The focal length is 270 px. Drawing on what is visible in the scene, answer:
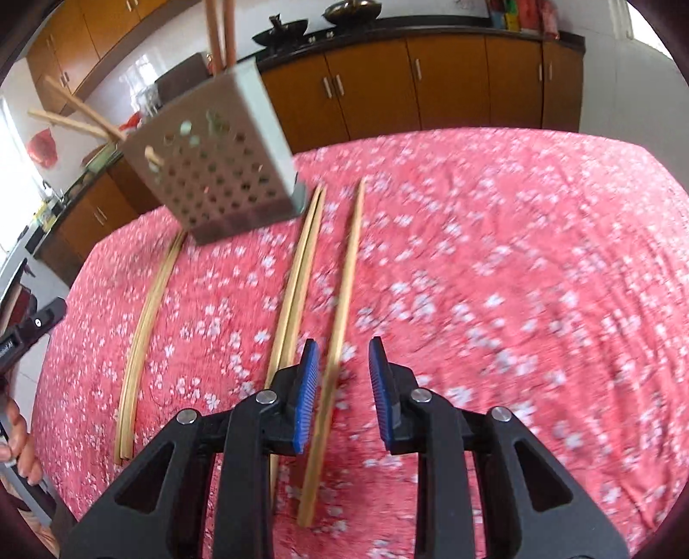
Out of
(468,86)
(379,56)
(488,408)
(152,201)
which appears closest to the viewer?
(488,408)

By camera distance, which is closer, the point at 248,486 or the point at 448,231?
the point at 248,486

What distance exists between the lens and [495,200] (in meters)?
0.190

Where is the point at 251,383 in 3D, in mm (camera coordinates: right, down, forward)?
(-57, 63, 147)

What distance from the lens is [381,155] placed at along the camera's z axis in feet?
0.886

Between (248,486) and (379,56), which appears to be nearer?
(248,486)

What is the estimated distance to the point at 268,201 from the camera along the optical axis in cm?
22.0

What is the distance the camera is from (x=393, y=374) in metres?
0.092

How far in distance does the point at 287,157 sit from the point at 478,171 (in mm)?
180

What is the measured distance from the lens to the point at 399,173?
241 millimetres

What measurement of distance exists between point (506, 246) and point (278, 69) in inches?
49.84

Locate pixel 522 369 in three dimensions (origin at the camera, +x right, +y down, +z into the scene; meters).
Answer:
(0.094, 0.047, 0.111)

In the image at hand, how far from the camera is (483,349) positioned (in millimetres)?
125

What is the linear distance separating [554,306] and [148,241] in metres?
0.460

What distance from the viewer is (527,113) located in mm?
1016

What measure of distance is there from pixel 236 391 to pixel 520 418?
0.530 ft

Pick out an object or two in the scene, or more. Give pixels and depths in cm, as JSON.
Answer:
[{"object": "red floral tablecloth", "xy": [517, 279], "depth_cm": 14.3}, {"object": "single pale wooden chopstick", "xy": [340, 331], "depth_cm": 15.3}, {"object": "perforated grey metal utensil holder", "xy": [215, 172], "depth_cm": 18.9}]

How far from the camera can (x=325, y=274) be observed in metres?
0.184
